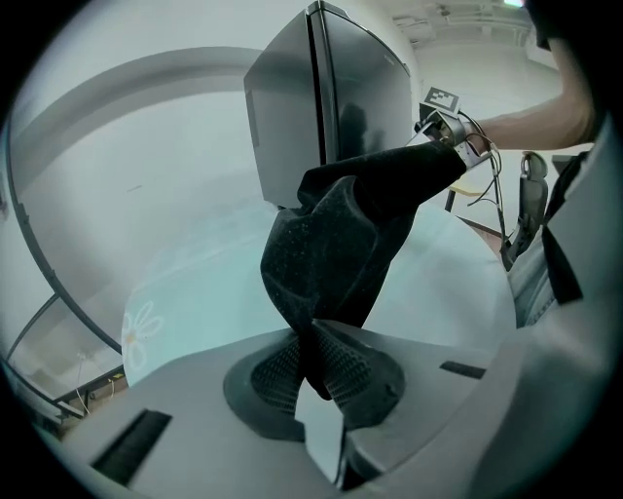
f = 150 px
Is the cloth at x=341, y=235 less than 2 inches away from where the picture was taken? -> No
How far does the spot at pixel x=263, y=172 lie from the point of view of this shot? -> Approx. 18.3 inches
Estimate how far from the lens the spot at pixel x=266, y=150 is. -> Approx. 15.2 inches
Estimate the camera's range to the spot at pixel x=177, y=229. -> Approx. 21.6 inches
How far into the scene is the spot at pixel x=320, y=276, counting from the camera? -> Approx. 4.0 inches
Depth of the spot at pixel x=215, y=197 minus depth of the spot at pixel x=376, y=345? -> Approx. 21.7 inches
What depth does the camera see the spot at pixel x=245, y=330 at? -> Approx. 6.9 inches
